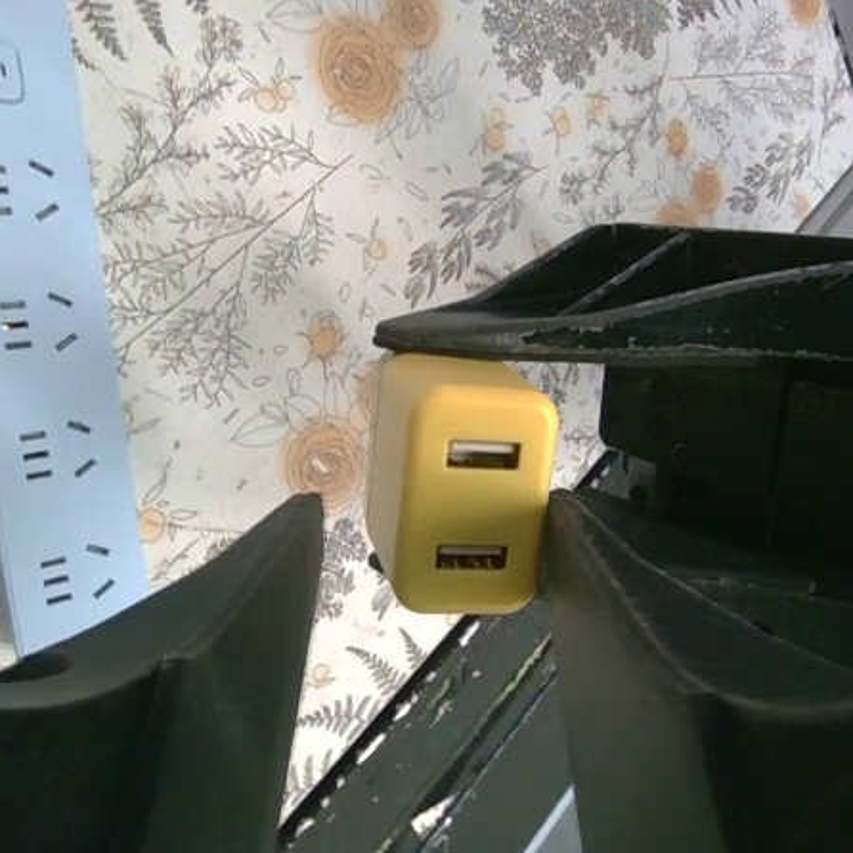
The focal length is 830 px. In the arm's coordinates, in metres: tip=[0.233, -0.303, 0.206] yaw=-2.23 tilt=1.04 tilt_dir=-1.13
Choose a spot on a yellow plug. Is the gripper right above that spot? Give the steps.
Yellow plug: at (467, 423)
Spot straight below the gripper: (433, 506)
Gap right in the image ≈ -0.005 m, after correcting for the viewing angle (in raw pixels, the point is right of the landing spot)
Gap up in the image ≈ 0.015 m
Image right, in the arm's axes = (cos(yaw), sin(yaw)) = (cos(-2.23), sin(-2.23)) = (-0.612, -0.790)
Image up, in the arm's axes = (-sin(yaw), cos(yaw)) = (0.790, -0.612)
Move = gap right × image right + gap up × image up = -0.005 × (-0.612, -0.790) + 0.015 × (0.790, -0.612) = (0.015, -0.005) m
New position = tip + move = (0.233, -0.303) + (0.015, -0.005) = (0.248, -0.308) m
Length of the move = √(0.015² + (-0.005)²) = 0.016 m
Lined up (within 0.02 m)? 0.016 < 0.02, so yes
